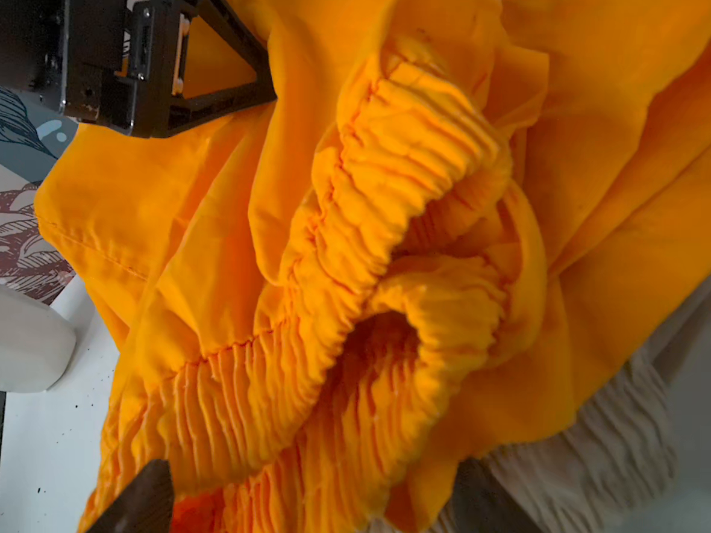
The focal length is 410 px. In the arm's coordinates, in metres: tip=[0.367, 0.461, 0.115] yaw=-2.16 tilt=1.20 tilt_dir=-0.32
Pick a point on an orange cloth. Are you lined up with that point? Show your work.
Orange cloth: pixel (377, 270)
Spot straight below the gripper: (334, 484)
Gap right in the picture ≈ 0.027 m
Gap up in the picture ≈ 0.039 m
Picture right, in the arm's axes = (cos(yaw), sin(yaw)) = (cos(-2.16), sin(-2.16)) = (-0.556, -0.831)
Picture up, in the arm's axes = (-sin(yaw), cos(yaw)) = (0.831, -0.556)
Move = gap right × picture right + gap up × picture up = 0.027 × (-0.556, -0.831) + 0.039 × (0.831, -0.556) = (0.017, -0.044) m
Target = tip + move = (0.367, 0.461) + (0.017, -0.044) = (0.384, 0.417) m
Distance to move = √(0.017² + (-0.044)²) = 0.047 m
Lined up (within 0.02 m)? 0.047 ≥ 0.02, so no
